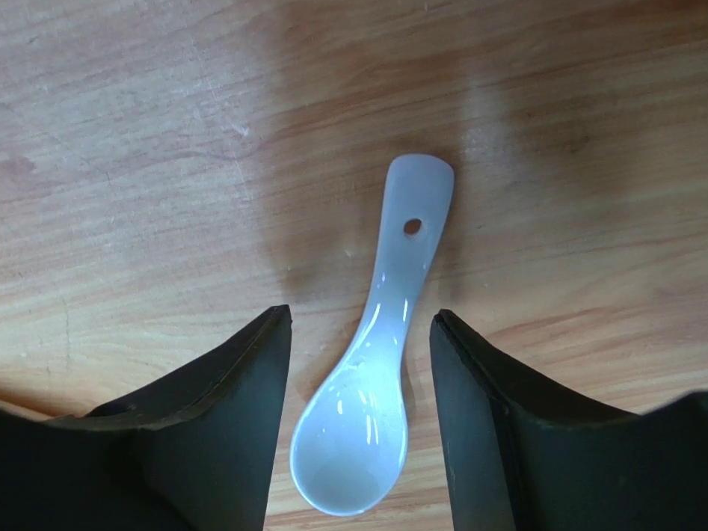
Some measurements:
<question>Is pixel column 16, row 262 nearer the camera than pixel column 225, row 446, or is it the reverse?</question>
<answer>Pixel column 225, row 446.</answer>
<question>Is pixel column 453, row 235 nearer the camera than the spoon at column 373, row 383, or is it the reverse?</question>
<answer>Pixel column 453, row 235.</answer>
<question>what depth is pixel column 280, row 387 at
(Unit: centimeters) Spell it out.</question>
<answer>Thirteen centimetres.</answer>
<question>distance pixel column 16, row 262 and the spoon at column 373, row 383
(Unit: centimeters) Spell it out.</question>
<answer>Twelve centimetres.</answer>
